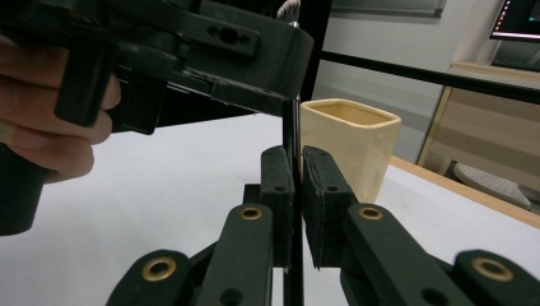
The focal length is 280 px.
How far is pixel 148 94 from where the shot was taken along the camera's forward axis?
15.8 cm

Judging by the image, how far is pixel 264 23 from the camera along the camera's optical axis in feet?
0.296

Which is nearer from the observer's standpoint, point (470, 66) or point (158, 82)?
point (158, 82)

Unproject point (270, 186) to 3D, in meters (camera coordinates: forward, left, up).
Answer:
(0.076, 0.000, -0.009)

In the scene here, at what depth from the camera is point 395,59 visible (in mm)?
1364

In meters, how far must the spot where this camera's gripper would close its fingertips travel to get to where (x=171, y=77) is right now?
0.084

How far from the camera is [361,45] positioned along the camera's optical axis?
147.9cm

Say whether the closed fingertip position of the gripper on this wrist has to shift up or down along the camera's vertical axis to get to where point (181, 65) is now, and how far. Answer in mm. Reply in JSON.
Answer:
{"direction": "up", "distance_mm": 37}

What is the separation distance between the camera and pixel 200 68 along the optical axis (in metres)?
0.093

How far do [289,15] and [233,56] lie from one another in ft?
0.161

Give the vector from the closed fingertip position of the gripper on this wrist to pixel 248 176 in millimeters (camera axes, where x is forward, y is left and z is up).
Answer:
(242, 35, -24)

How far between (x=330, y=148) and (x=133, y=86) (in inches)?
6.61

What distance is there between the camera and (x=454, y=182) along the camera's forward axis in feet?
1.478

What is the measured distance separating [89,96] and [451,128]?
1.501 metres

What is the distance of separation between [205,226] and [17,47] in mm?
191

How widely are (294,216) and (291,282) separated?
19 mm

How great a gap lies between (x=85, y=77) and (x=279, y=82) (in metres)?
0.071

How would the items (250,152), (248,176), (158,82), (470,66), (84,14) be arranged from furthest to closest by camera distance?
(470,66)
(250,152)
(248,176)
(158,82)
(84,14)

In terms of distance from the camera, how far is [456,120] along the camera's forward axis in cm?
126.4

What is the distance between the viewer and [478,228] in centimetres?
30.4

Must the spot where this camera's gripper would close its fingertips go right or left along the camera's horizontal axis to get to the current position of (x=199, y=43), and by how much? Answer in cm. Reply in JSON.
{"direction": "left", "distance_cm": 3.2}

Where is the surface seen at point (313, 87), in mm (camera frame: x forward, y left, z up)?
(1612, -259, 381)

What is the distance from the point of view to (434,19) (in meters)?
1.204

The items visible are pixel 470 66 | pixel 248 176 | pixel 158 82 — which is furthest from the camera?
pixel 470 66

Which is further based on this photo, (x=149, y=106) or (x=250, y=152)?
(x=250, y=152)

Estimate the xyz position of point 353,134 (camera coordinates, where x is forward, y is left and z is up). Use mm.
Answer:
(234, -71, 15)

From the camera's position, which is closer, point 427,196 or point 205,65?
point 205,65
